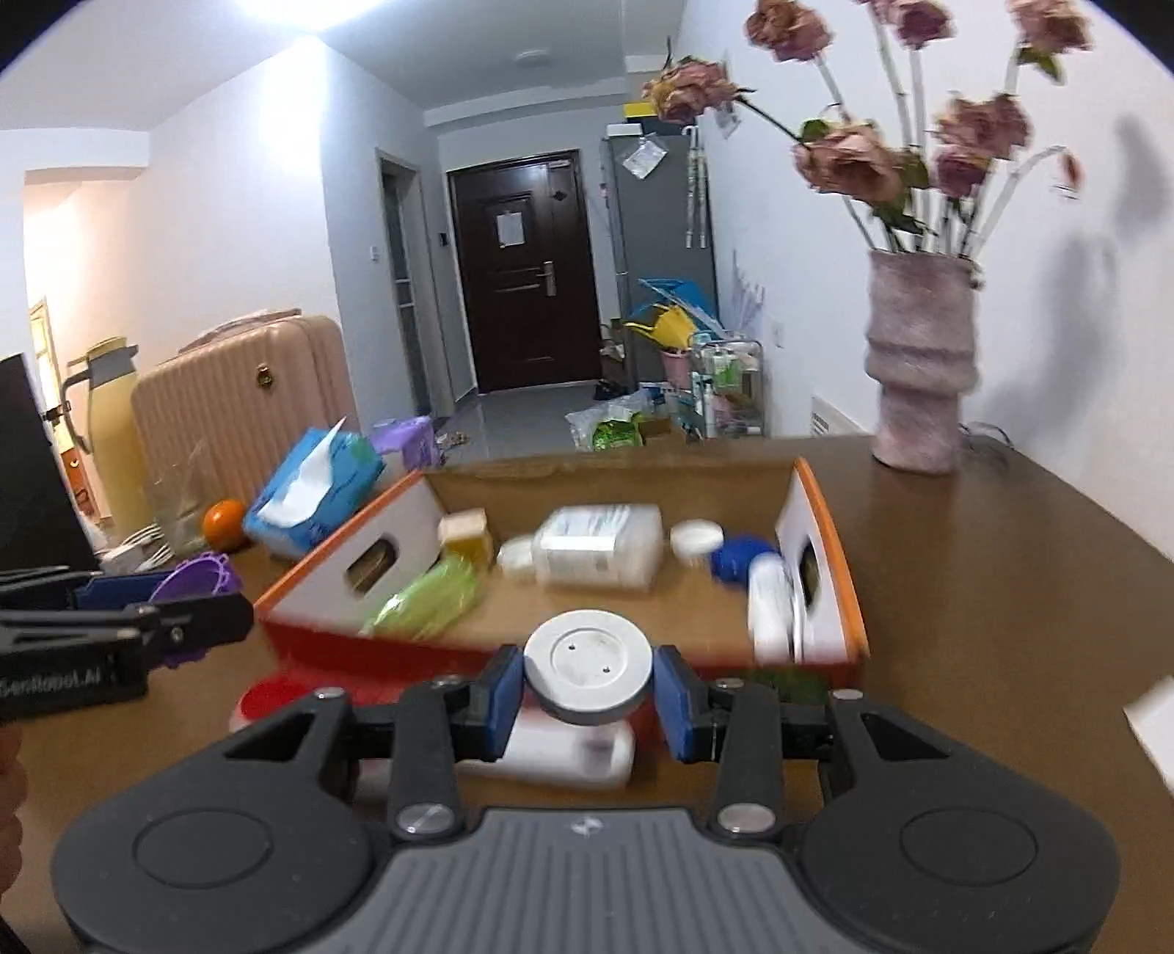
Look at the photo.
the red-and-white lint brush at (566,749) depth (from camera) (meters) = 0.238
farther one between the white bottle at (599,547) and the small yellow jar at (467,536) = small yellow jar
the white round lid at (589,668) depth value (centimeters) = 14.1
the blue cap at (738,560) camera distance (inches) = 14.8
